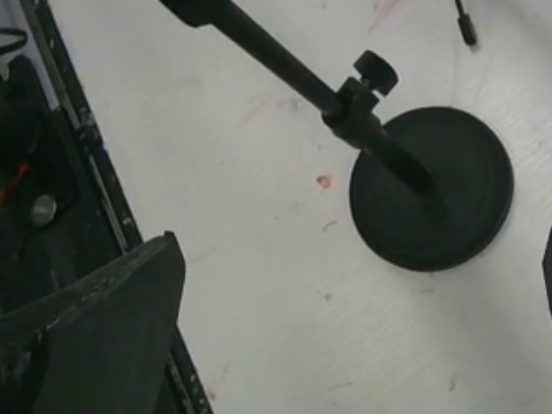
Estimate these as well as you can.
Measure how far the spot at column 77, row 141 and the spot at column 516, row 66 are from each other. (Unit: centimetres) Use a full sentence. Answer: The spot at column 77, row 141 and the spot at column 516, row 66 sit about 41.5 cm from each other.
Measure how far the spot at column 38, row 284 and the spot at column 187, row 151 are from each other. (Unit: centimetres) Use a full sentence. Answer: The spot at column 38, row 284 and the spot at column 187, row 151 sit about 17.9 cm from each other.
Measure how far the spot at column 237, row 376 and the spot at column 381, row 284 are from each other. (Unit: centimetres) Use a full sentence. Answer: The spot at column 237, row 376 and the spot at column 381, row 284 sit about 12.7 cm from each other.
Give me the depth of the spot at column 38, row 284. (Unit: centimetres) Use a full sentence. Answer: The distance from the camera to the spot at column 38, row 284 is 63.8 cm.
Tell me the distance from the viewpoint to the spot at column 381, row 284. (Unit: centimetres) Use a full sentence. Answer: Seen from the camera, the spot at column 381, row 284 lies at a depth of 46.5 cm.
